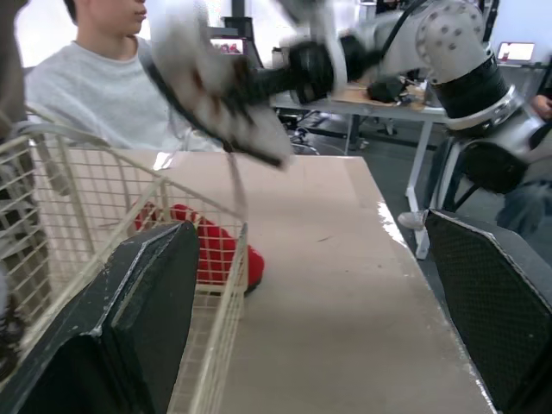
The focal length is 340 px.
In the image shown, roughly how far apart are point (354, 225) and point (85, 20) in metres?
0.809

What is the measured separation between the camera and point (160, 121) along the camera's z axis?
0.880 m

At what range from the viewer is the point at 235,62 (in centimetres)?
27.1

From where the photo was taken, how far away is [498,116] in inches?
12.51

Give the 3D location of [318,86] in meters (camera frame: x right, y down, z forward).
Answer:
(0.035, -0.101, 0.300)

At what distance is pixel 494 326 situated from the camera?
6.9 centimetres

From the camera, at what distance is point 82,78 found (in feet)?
2.552

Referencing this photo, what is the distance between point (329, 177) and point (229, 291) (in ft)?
1.330

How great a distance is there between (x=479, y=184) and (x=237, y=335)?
0.934ft

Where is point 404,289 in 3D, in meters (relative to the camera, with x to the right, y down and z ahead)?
(0.132, 0.091, 0.360)

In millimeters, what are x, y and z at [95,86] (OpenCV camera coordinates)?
(-425, -269, 791)

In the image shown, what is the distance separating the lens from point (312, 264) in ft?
1.287

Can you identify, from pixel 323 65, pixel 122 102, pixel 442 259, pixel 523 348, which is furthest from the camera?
pixel 122 102

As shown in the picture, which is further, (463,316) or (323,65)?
(323,65)

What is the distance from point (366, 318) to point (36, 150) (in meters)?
0.298

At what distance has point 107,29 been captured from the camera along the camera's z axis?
82.8 cm

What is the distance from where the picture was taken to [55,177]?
25.0 cm

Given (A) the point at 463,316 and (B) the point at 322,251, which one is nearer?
(A) the point at 463,316

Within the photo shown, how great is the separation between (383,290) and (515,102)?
0.714 ft

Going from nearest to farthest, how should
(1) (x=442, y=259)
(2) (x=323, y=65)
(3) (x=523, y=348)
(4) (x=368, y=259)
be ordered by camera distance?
(3) (x=523, y=348) < (1) (x=442, y=259) < (2) (x=323, y=65) < (4) (x=368, y=259)

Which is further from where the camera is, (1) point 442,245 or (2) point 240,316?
(2) point 240,316

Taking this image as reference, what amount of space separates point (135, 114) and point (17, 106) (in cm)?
66.8

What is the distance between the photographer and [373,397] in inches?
9.99
